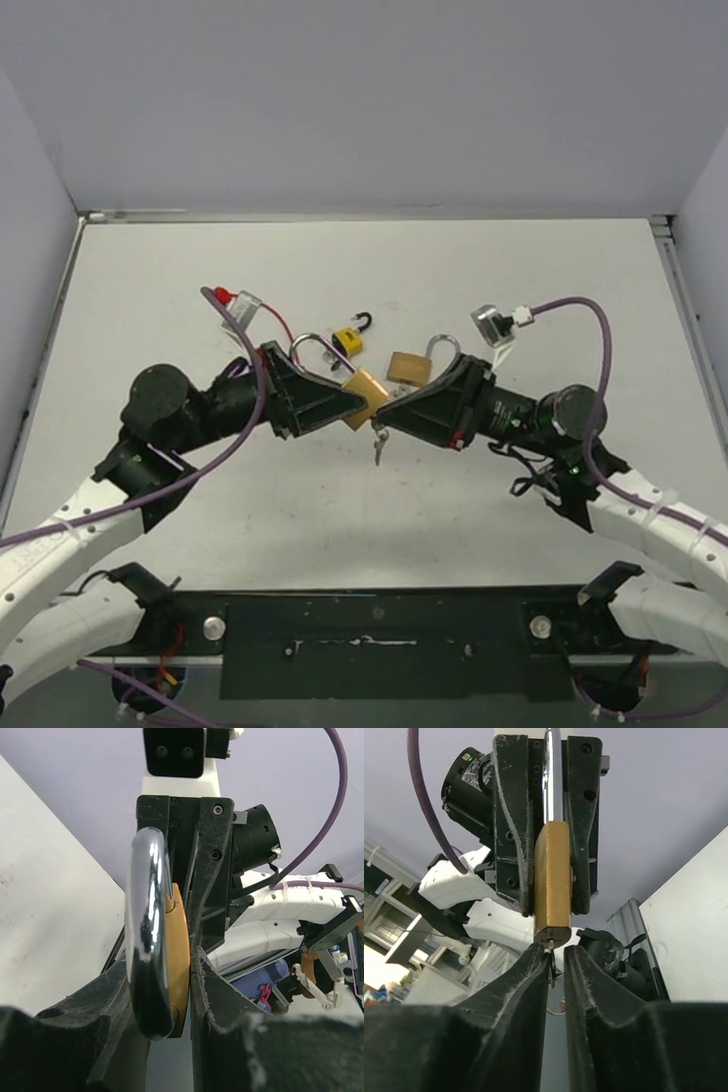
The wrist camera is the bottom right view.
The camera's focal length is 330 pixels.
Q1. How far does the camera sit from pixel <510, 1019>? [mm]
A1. ~65 mm

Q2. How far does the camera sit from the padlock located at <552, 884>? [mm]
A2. ~131 mm

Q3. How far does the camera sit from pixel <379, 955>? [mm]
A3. ~3259 mm

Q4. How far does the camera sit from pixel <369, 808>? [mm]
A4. ~731 mm

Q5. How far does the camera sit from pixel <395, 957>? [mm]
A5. ~1038 mm

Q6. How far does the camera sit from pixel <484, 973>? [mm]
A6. ~1134 mm

